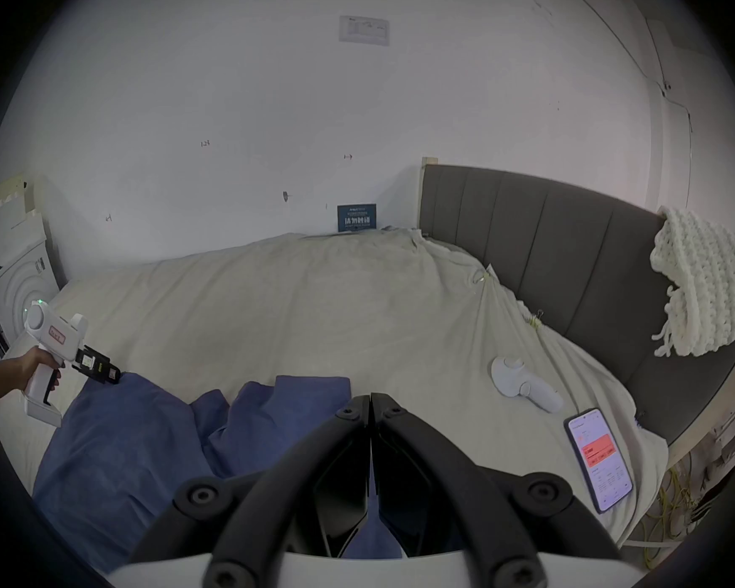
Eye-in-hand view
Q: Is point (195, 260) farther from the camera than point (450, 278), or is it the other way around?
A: point (195, 260)
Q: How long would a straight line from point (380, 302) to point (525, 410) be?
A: 34.1 cm
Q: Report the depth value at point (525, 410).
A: 27.0 cm
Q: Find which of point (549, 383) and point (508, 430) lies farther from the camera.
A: point (549, 383)
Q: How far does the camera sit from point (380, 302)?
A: 50.1 cm
